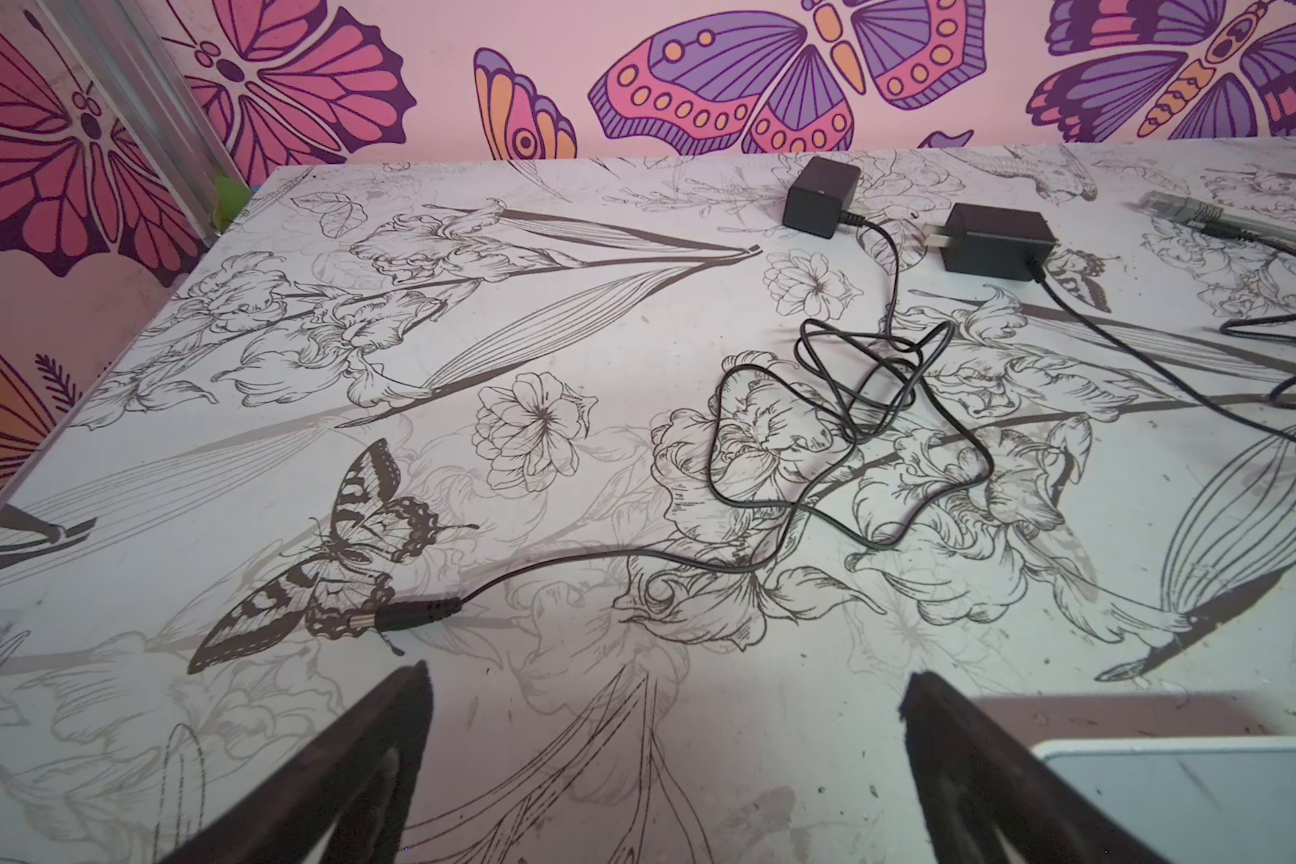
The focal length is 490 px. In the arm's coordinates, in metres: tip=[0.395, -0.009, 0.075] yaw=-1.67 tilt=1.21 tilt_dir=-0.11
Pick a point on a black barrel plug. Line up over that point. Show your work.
Black barrel plug: pixel (404, 620)
Where the gripper would land: (657, 769)
Offset right in the picture ≈ -0.082 m
Offset up in the picture ≈ 0.039 m
Picture right, in the arm's axes = (cos(yaw), sin(yaw)) = (cos(-1.67), sin(-1.67)) = (-0.099, -0.995)
Picture up, in the arm's axes = (-sin(yaw), cos(yaw)) = (0.995, -0.099)
Move = offset right · picture right + offset up · picture up = -0.082 · (-0.099, -0.995) + 0.039 · (0.995, -0.099) = (0.047, 0.078) m
Target = tip + move = (0.395, -0.009) + (0.047, 0.078) = (0.442, 0.069) m
Distance to move = √(0.047² + 0.078²) = 0.091 m
Already lined up (within 0.02 m)? 0.091 ≥ 0.02, so no
